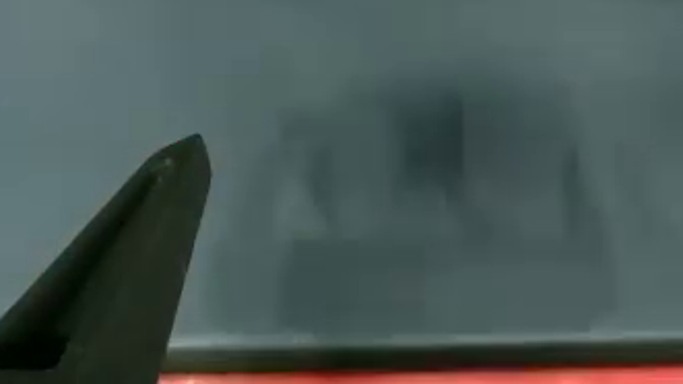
Find the distance between pixel (46, 52) and the camera. 24 cm
What is the depth value of pixel (362, 27)? 25 cm
How far away does pixel (547, 56) sit from the point where this was shot? 24 cm
How much distance lies between pixel (91, 79) and pixel (46, 52), point to point? 2 cm
